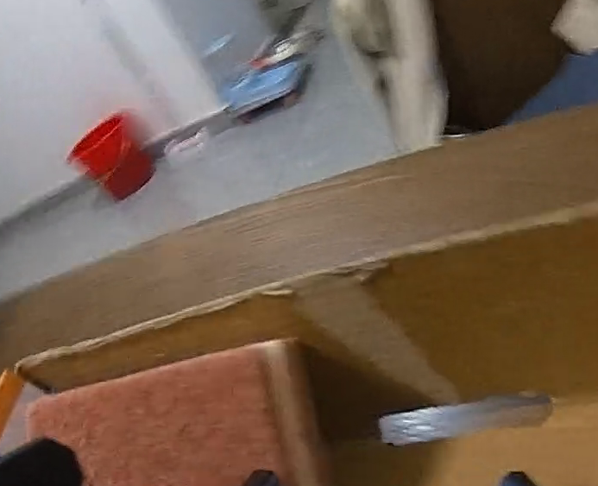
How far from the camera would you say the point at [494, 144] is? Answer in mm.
314 mm
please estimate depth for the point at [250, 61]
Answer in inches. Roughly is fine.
117 in
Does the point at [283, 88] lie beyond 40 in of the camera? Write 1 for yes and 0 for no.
1
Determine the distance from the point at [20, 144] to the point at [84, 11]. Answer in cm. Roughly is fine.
84 cm
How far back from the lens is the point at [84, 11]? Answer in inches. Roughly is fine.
97 in
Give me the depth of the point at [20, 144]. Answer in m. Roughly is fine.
2.98 m
